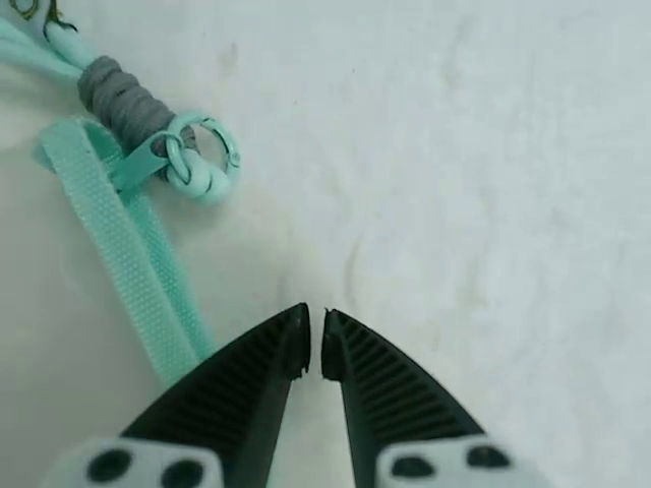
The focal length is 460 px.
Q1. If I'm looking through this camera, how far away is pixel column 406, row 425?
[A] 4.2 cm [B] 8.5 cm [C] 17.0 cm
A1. B

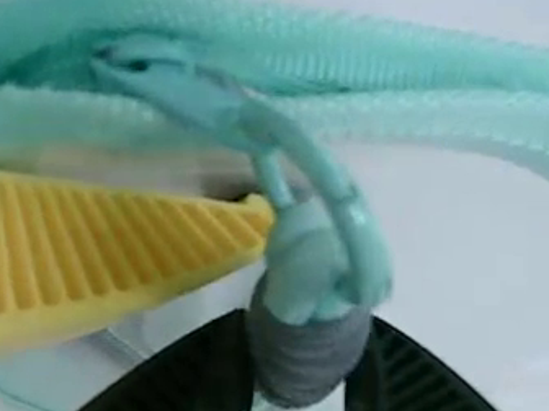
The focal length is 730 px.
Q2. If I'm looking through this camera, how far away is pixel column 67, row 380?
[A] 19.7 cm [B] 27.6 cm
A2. B

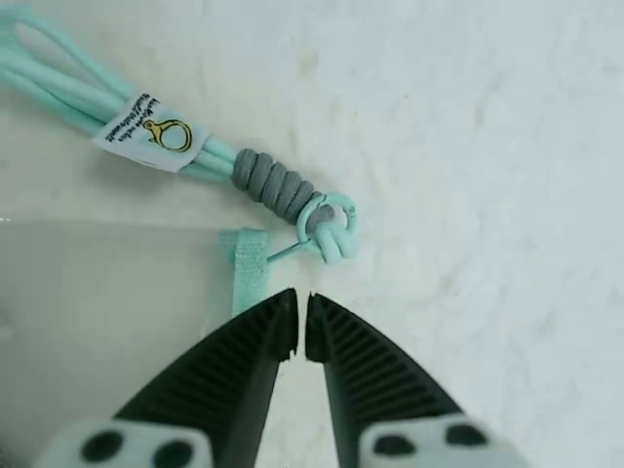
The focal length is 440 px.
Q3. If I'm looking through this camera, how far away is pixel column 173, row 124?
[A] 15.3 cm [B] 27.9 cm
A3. A

